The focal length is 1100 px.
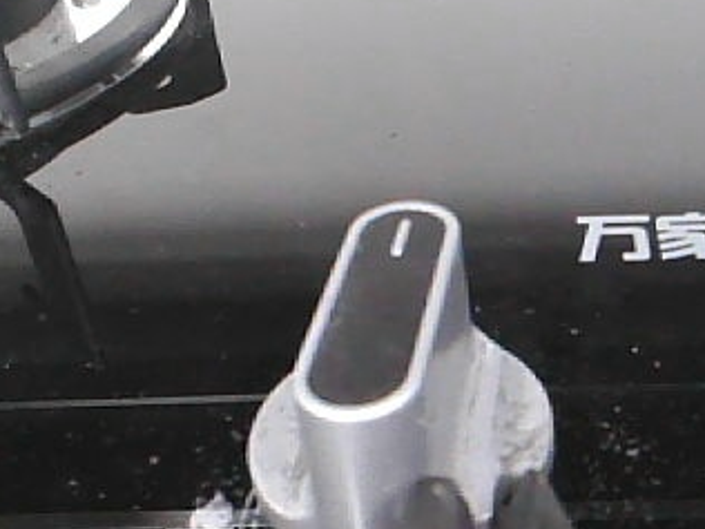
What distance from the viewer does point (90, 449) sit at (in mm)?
193

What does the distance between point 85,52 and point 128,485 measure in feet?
0.506

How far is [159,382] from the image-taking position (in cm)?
20.4

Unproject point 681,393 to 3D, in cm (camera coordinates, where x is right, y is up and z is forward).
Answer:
(5.6, -2.2, 18.2)

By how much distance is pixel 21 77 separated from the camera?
291mm

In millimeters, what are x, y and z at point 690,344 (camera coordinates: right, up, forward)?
(60, -14, 191)

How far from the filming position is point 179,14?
33.5 centimetres

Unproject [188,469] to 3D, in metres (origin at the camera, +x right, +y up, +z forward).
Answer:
(-0.026, -0.033, 0.185)

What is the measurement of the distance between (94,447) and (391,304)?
0.240 feet

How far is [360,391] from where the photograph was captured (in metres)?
0.132

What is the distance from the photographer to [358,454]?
13.2 cm

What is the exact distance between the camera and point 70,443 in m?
0.195

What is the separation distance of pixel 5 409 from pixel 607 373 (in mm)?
106

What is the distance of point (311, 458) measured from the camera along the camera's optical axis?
0.137 meters

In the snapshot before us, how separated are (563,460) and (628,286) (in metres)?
0.047

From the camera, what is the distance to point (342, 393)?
132mm
